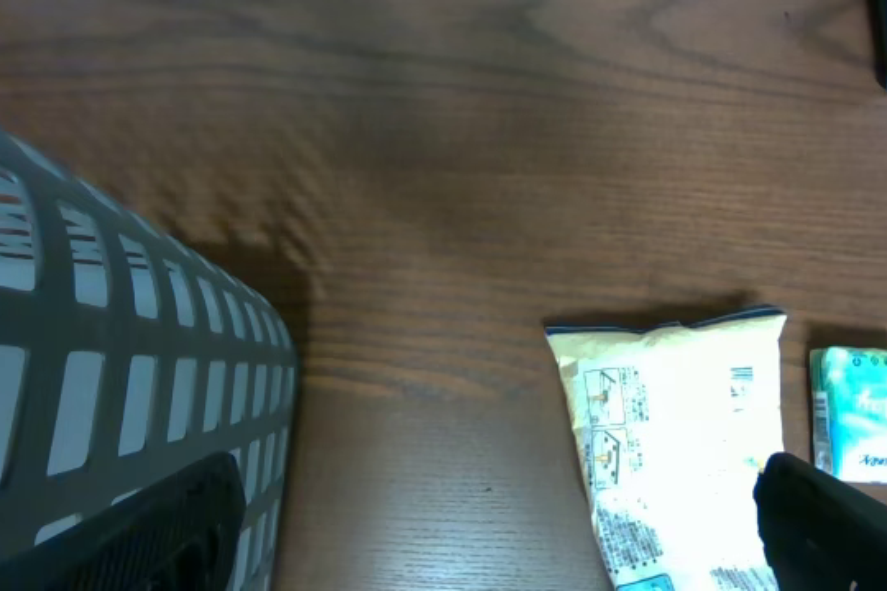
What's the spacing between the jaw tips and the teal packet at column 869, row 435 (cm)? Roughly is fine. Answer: 29 cm
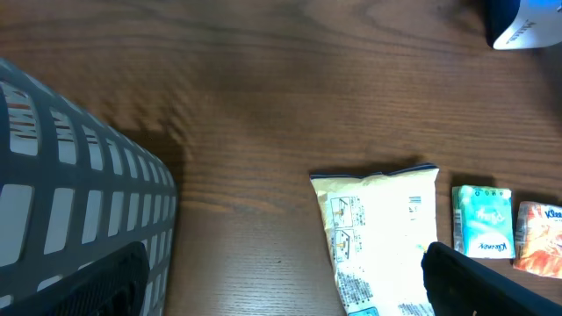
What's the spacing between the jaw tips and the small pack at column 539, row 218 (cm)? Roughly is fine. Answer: 34 cm
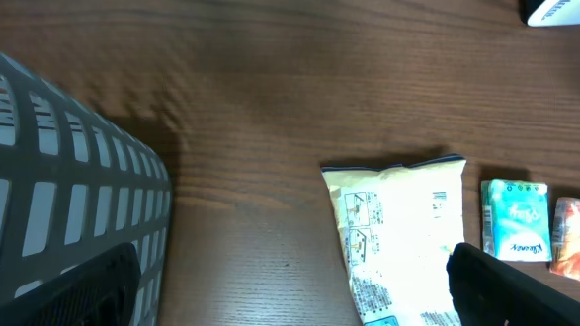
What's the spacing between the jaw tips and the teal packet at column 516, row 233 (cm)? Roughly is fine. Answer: 29 cm
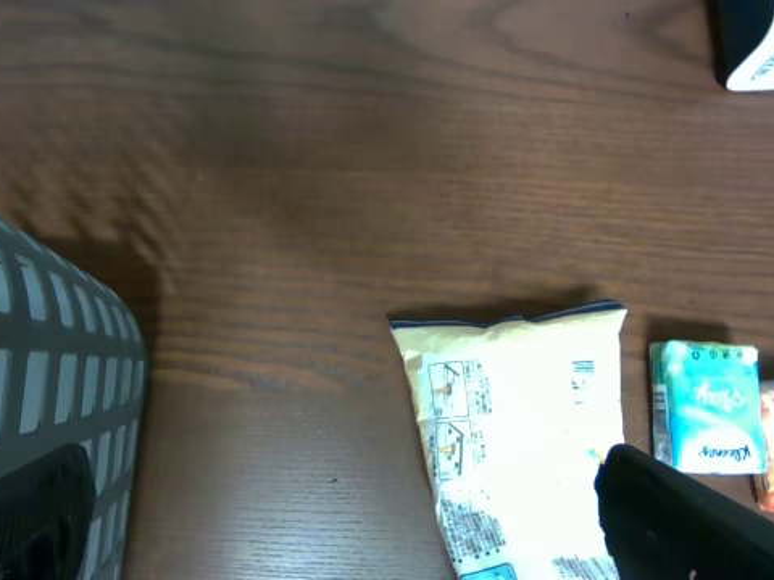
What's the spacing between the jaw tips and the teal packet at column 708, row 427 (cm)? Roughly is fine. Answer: 29 cm
